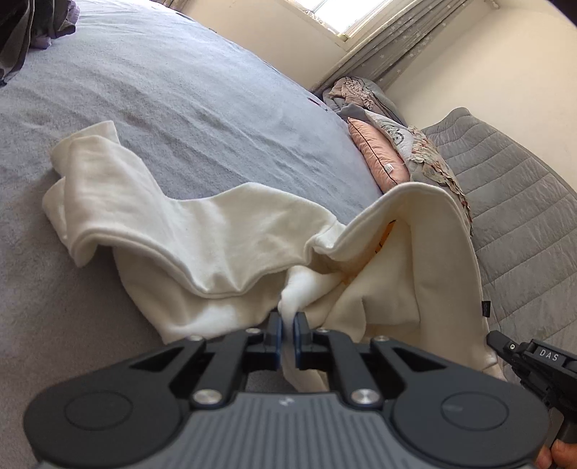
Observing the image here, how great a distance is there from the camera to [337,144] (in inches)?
31.83

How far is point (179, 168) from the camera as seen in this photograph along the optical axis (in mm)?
269

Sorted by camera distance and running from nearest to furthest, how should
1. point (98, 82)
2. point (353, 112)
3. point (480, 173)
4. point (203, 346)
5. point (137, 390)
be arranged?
point (137, 390)
point (203, 346)
point (98, 82)
point (480, 173)
point (353, 112)

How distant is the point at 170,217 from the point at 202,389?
0.159 m

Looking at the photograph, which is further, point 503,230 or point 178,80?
point 503,230

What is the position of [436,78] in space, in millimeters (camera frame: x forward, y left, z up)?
(1616, -1233, 1447)

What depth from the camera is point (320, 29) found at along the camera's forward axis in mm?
1671

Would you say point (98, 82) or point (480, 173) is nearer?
point (98, 82)

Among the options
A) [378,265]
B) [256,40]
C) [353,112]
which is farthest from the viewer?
[256,40]

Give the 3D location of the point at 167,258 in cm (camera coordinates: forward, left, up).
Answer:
(15.1, 7.1, -0.2)

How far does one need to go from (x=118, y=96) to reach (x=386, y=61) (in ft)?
7.829

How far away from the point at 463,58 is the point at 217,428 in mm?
2567

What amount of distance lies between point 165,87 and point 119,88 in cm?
9.9

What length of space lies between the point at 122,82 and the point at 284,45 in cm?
214.4

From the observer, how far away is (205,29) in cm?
93.8

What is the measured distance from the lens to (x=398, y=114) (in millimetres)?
1647

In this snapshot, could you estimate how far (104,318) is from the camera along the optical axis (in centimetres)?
13.8

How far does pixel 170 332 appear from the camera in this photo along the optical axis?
156 millimetres

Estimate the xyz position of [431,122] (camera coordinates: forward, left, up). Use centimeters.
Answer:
(151.9, -100.6, 91.9)

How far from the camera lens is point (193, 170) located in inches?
11.13

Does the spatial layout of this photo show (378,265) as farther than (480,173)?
No

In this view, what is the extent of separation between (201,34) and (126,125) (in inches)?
38.08

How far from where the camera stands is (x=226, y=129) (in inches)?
15.25
